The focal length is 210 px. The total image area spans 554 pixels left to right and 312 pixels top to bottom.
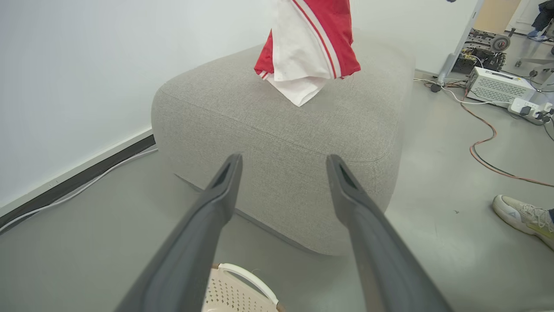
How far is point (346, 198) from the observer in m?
0.08

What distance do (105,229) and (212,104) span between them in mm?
437

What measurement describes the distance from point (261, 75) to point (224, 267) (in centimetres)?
34.7

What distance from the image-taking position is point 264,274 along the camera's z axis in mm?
473

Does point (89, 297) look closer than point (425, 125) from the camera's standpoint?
Yes

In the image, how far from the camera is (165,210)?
574 mm

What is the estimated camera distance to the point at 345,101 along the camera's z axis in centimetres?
40.4

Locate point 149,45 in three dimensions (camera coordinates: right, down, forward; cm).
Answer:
(-38.7, -32.0, 63.1)

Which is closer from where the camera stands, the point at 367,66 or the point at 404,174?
the point at 367,66

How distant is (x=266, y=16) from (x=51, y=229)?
1.14 metres

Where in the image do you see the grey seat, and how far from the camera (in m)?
[277,130], 0.354 m

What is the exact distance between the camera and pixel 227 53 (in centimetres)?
91.5

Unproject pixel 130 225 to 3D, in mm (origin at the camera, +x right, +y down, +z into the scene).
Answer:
(-376, 195, 531)

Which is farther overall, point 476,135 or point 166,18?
point 476,135

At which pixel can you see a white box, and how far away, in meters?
(497, 84), 1.225 meters

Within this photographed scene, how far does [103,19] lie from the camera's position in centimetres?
50.7

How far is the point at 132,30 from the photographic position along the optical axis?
57.2 cm

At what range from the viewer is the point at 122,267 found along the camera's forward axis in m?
0.46

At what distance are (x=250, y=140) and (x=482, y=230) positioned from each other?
29.23 inches
